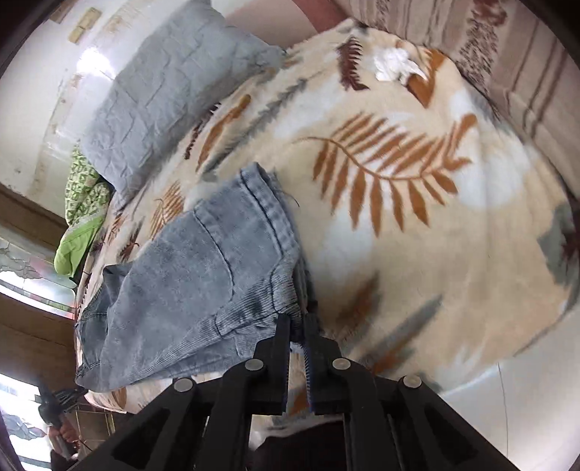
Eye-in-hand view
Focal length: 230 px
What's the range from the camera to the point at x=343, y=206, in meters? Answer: about 0.18 m
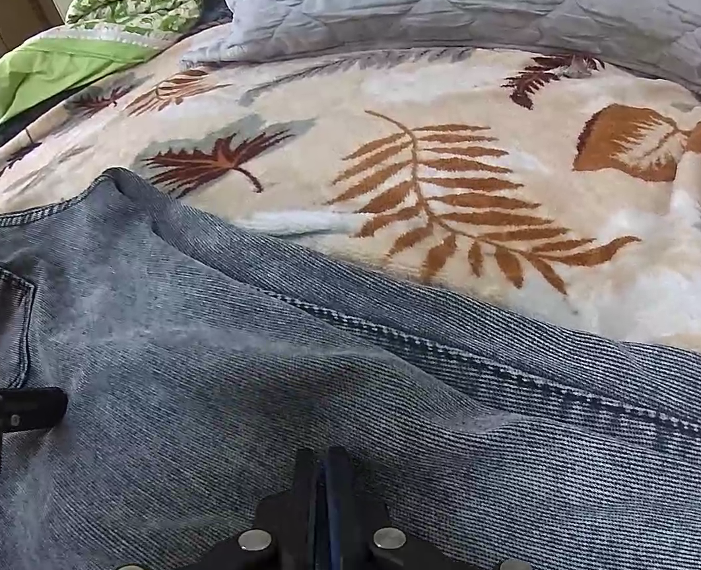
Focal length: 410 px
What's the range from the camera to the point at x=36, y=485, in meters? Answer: about 0.11 m
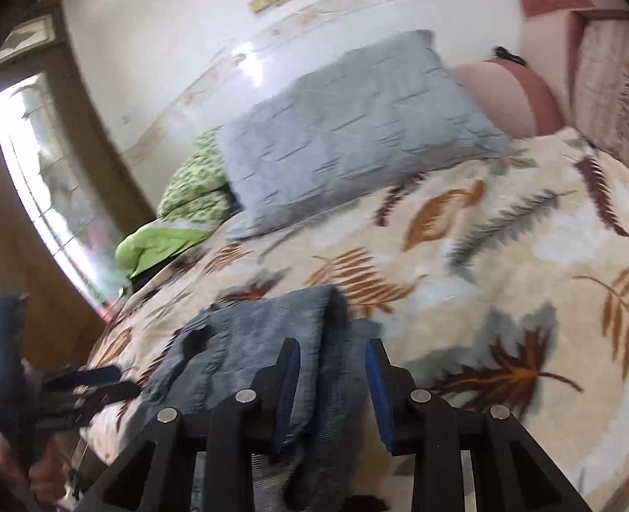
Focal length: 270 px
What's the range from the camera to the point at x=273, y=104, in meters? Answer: about 0.59 m
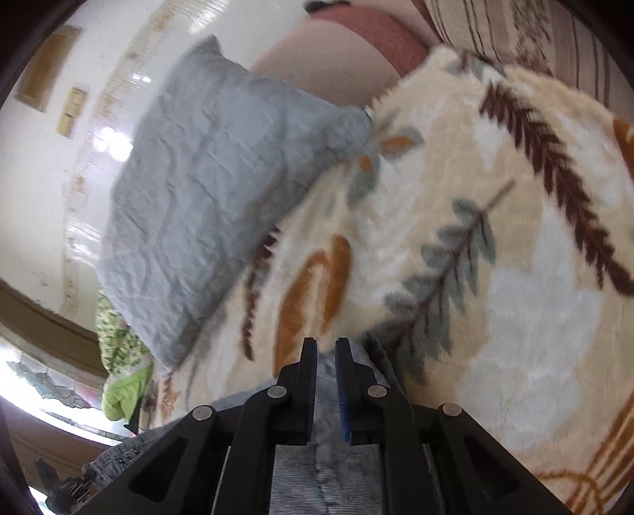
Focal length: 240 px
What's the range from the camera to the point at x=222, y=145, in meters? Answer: about 0.26 m
